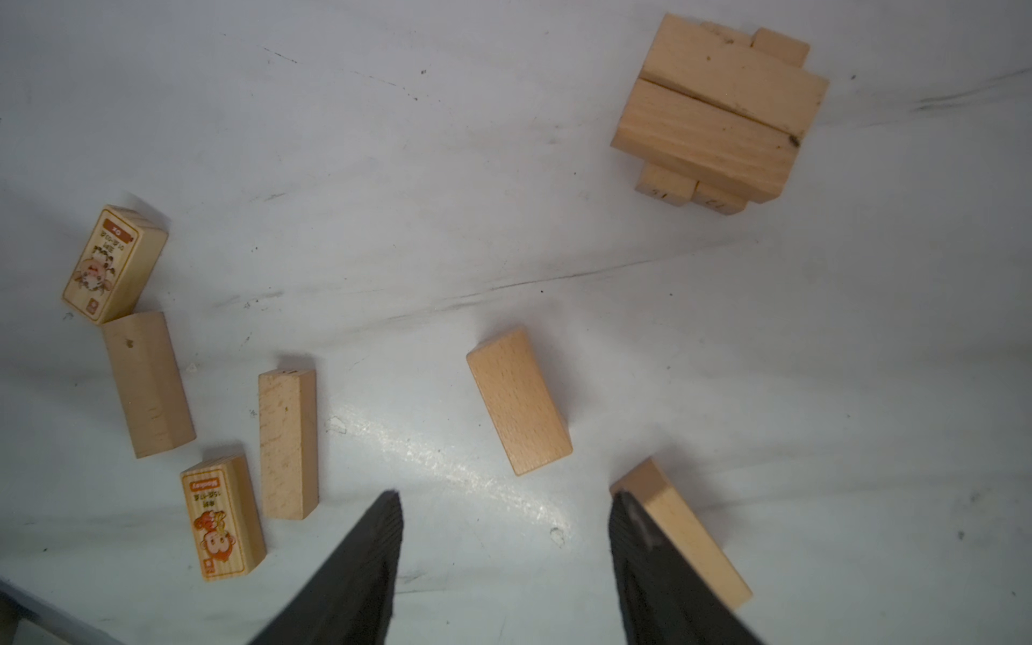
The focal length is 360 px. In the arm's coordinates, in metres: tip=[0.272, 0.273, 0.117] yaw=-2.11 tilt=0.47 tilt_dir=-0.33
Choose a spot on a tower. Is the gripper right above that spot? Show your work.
Tower: at (720, 110)
Spot straight below the gripper: (517, 420)
Error right in the image ~ 0.088 m
Error up in the image ~ 0.129 m
Image right, in the arm's axes = (cos(yaw), sin(yaw)) = (cos(-2.11), sin(-2.11)) = (-0.513, -0.858)
Image up, in the arm's axes = (-sin(yaw), cos(yaw)) = (0.858, -0.513)
Move = error right * image right + error up * image up = 0.088 * (-0.513, -0.858) + 0.129 * (0.858, -0.513) = (0.066, -0.142) m
New position = tip + move = (0.272, 0.273) + (0.066, -0.142) = (0.338, 0.131) m
Distance to move = sqrt(0.066**2 + (-0.142)**2) = 0.157 m
Lined up (within 0.02 m)? 0.157 >= 0.02, so no
